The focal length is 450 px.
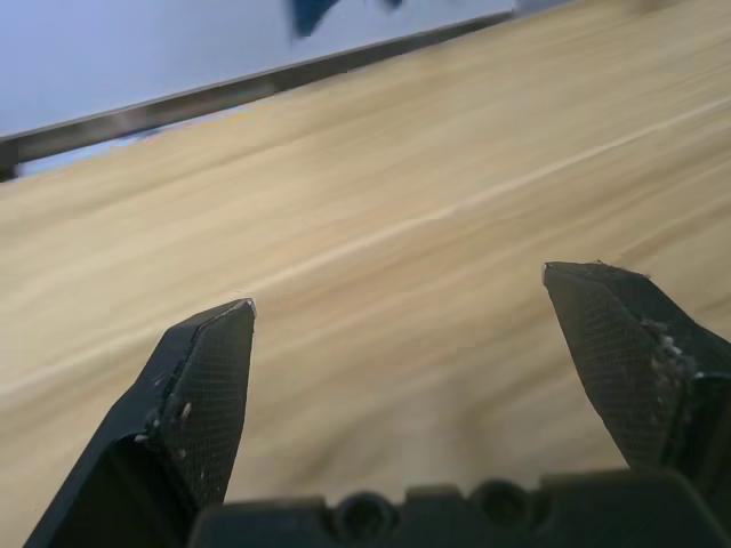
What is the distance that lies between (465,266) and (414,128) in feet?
0.27

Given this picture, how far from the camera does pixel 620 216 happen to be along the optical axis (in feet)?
0.66

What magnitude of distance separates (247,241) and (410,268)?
0.226 feet

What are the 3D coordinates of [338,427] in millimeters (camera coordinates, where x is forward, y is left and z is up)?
(146, 9, -50)

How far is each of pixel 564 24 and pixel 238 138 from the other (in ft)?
0.67

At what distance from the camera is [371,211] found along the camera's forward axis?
0.657ft

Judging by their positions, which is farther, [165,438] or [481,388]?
[481,388]

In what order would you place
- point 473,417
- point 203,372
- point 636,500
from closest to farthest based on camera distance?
point 636,500, point 203,372, point 473,417

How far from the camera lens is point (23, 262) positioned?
0.18 meters

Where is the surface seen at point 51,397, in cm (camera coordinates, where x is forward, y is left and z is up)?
(15.5, 10.9, -4.3)

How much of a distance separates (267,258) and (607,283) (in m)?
0.13

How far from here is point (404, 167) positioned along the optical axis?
21.5 cm

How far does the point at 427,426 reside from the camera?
0.489 ft

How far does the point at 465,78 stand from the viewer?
0.25m

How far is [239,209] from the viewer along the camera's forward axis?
19.7 cm

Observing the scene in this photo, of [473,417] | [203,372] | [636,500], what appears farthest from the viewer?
[473,417]

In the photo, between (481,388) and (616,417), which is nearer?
(616,417)

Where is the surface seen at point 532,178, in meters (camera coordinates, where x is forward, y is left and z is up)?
(0.214, -0.078, 0.045)

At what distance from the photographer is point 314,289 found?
177 millimetres

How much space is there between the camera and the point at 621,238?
0.20 meters

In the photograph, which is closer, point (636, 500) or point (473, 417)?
point (636, 500)

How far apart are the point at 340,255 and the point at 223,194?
0.06m

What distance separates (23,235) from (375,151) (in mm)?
157
